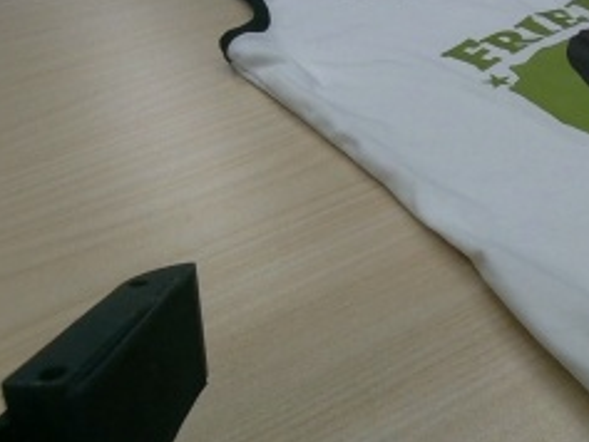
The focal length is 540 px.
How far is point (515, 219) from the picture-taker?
16.5 cm

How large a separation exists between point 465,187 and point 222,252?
3.37 inches

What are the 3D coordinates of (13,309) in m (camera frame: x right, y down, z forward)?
(-0.087, 0.028, 0.183)

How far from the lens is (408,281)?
0.159 meters

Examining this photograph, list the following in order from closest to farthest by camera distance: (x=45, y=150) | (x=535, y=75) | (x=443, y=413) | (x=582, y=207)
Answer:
(x=443, y=413), (x=582, y=207), (x=535, y=75), (x=45, y=150)

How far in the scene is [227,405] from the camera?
0.461 feet

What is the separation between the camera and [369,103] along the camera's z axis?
0.232 metres

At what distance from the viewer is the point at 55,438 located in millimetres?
65

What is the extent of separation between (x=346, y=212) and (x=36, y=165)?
0.140m

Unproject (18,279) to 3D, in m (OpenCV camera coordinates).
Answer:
(-0.090, 0.020, 0.193)

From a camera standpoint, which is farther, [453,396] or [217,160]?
[217,160]

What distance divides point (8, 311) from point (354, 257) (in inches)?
4.29

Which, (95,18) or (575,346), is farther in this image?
(95,18)

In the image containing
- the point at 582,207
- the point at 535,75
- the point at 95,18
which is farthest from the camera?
the point at 95,18

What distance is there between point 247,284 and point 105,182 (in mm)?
89

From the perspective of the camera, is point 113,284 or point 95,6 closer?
point 113,284

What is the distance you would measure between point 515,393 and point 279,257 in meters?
0.085

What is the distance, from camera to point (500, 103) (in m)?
0.216

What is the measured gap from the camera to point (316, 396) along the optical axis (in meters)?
0.137

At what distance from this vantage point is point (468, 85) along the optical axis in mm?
229

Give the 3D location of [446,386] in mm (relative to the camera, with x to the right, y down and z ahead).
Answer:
(39, 42, 131)

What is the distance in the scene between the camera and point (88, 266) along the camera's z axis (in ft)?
0.626
